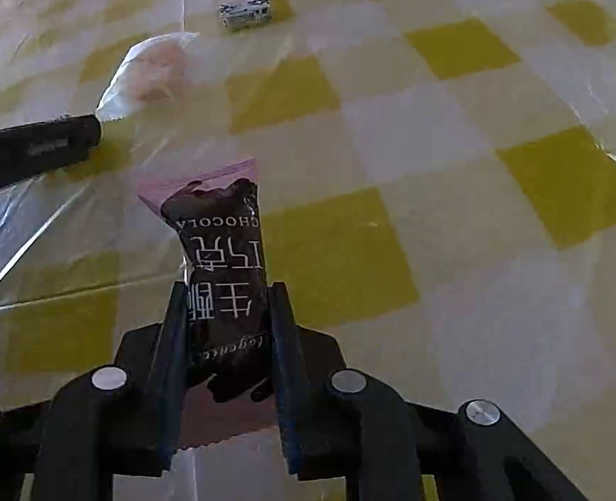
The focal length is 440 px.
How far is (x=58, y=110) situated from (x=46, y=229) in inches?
4.62

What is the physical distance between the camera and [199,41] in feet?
0.90

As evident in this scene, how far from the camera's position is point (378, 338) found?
0.468 ft

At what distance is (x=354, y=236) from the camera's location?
0.17m

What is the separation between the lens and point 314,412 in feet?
0.25

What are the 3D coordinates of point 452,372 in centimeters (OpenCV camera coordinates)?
(4.7, 3.9, 13.2)

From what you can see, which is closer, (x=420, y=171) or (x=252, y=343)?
(x=252, y=343)

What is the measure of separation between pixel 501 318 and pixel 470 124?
0.315ft

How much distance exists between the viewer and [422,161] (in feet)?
0.60

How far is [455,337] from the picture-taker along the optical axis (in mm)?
138

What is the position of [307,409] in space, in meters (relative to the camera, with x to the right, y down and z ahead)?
(0.001, 0.029, 0.076)

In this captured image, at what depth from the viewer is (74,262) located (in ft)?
0.58

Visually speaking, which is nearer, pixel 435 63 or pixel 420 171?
pixel 420 171

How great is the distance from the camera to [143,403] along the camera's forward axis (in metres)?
0.07

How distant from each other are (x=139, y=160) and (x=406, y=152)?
13.3cm

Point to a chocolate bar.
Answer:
(221, 258)

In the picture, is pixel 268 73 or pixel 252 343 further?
pixel 268 73
